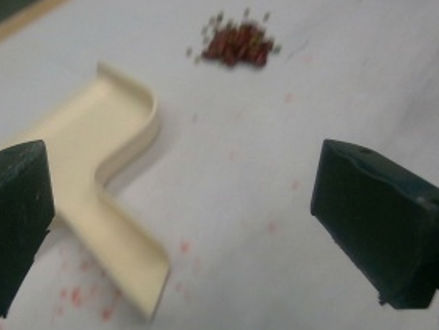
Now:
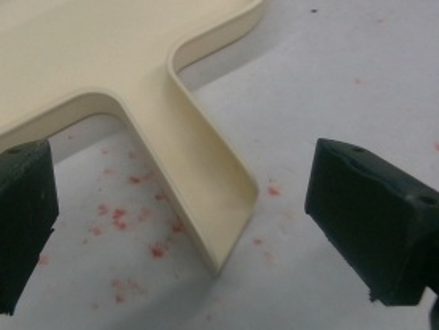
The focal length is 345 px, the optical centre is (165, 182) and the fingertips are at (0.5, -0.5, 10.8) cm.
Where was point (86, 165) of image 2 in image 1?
[48, 264]
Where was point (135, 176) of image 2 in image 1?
[84, 264]
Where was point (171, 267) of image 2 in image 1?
[118, 323]
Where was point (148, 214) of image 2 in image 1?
[96, 289]
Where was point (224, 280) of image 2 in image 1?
[158, 321]
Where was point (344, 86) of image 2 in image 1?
[224, 163]
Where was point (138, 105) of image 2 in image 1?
[82, 211]
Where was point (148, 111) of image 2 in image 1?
[89, 214]
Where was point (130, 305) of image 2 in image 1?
out of view
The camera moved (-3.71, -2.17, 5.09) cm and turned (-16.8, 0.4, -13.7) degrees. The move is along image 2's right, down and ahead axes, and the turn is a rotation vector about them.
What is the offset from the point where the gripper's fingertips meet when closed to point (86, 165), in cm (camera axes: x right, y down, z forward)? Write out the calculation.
Match in image 1: (48, 264)
Lens distortion: small
Corrected for the turn = (48, 264) rotated by (16.8, -0.4, 13.7) degrees = (43, 133)
Parallax in x = 43 − 86 = -43 px
Pixels from centre = 43 − 165 = -122 px
Depth = (focal length × move right − pixels from centre × move ahead) ÷ parallax = (345 × (-3.71) − (-122) × 5.09) ÷ (-43) = (-1279.95 − (-620.98)) ÷ (-43) = -658.97 ÷ (-43) = 15.3 cm
Right of the camera = (x − centre x) × depth ÷ focal length = (86 − 165) × 15.3 ÷ 345 = -3.5 cm
Down from the camera = (y − centre y) × depth ÷ focal length = (165 − 182) × 15.3 ÷ 345 = -0.8 cm
Offset = (right, down, depth) − fingertips = (-3.5, -0.8, 15.3) − (0.5, -0.5, 10.8) = (-4.0, -0.3, 4.5) cm
Between the fingers? no
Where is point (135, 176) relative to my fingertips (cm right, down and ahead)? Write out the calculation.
Match in image 1: (84, 264)
Lens distortion: small
Corrected for the turn = (84, 264) rotated by (16.8, -0.4, 13.7) degrees = (78, 141)
Parallax in x = 78 − 135 = -57 px
Pixels from centre = 78 − 165 = -87 px
Depth = (focal length × move right − pixels from centre × move ahead) ÷ parallax = (345 × (-3.71) − (-87) × 5.09) ÷ (-57) = (-1279.95 − (-442.83)) ÷ (-57) = -837.12 ÷ (-57) = 14.7 cm
Right of the camera = (x − centre x) × depth ÷ focal length = (135 − 165) × 14.7 ÷ 345 = -1.3 cm
Down from the camera = (y − centre y) × depth ÷ focal length = (176 − 182) × 14.7 ÷ 345 = -0.3 cm
Offset = (right, down, depth) − fingertips = (-1.3, -0.3, 14.7) − (0.5, -0.5, 10.8) = (-1.8, 0.2, 3.9) cm
Between the fingers? no
